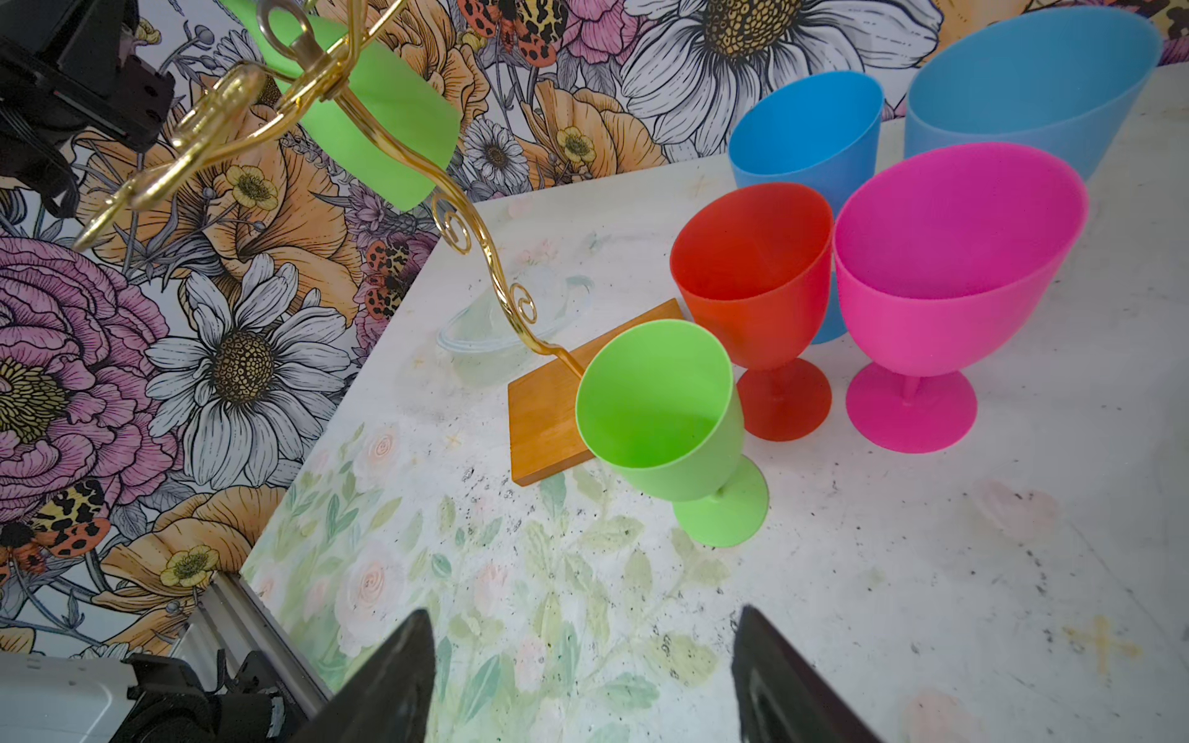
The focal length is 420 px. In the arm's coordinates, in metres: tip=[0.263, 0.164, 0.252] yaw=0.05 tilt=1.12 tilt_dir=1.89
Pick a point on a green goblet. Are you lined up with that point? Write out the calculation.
Green goblet: at (658, 411)
Going straight down, the gripper lands at: (755, 667)
Gap right in the image ≈ -0.014 m
Gap up in the image ≈ 0.131 m
Image right, in the arm's axes = (cos(yaw), sin(yaw)) = (cos(0.05), sin(0.05)) = (0.999, 0.050)
Image up, in the arm's axes = (-sin(yaw), cos(yaw)) = (-0.050, 0.999)
Move = gap right × image right + gap up × image up = -0.014 × (0.999, 0.050) + 0.131 × (-0.050, 0.999) = (-0.021, 0.130) m
Target = tip + move = (0.263, 0.164) + (-0.021, 0.130) = (0.242, 0.294) m
Distance to move = √((-0.021)² + 0.130²) = 0.132 m
Lined up (within 0.02 m)? 0.132 ≥ 0.02, so no
